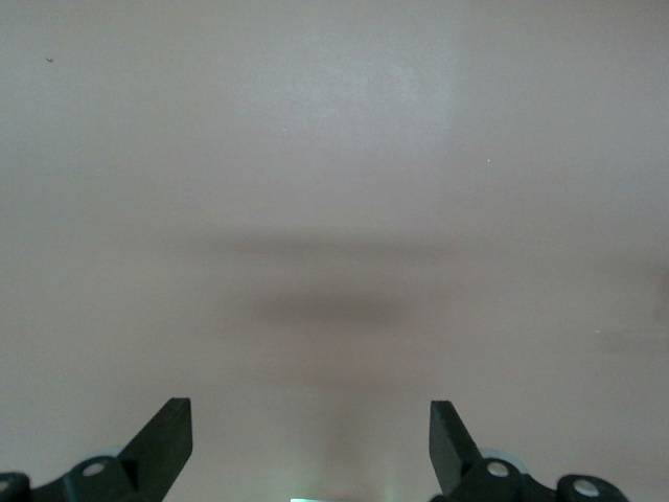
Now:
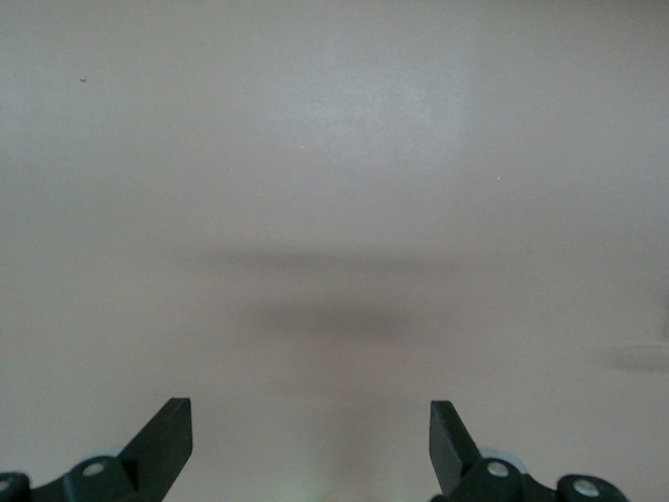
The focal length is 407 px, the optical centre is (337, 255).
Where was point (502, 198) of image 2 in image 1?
[492, 180]
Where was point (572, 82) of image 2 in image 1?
[564, 58]
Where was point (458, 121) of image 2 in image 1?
[446, 101]
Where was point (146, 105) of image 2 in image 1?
[119, 87]
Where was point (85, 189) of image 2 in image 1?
[58, 178]
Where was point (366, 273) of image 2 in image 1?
[354, 260]
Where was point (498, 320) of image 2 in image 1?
[489, 306]
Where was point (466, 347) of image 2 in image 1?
[457, 334]
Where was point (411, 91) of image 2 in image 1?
[397, 69]
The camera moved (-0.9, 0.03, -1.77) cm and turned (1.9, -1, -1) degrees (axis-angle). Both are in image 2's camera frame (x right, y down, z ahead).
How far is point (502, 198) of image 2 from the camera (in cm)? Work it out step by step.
In image 1: (492, 180)
Lens distortion: small
Corrected for the turn = (492, 180) rotated by (-1.9, 1, 1) degrees = (500, 196)
Parallax in x = 500 - 502 = -2 px, too small to triangulate
Depth ≈ 56.6 cm
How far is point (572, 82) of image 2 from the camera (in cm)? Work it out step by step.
In image 1: (564, 58)
Lens distortion: small
Corrected for the turn = (564, 58) rotated by (-1.9, 1, 1) degrees = (573, 77)
Parallax in y = 77 - 82 = -5 px, too small to triangulate
Depth ≈ 53.3 cm
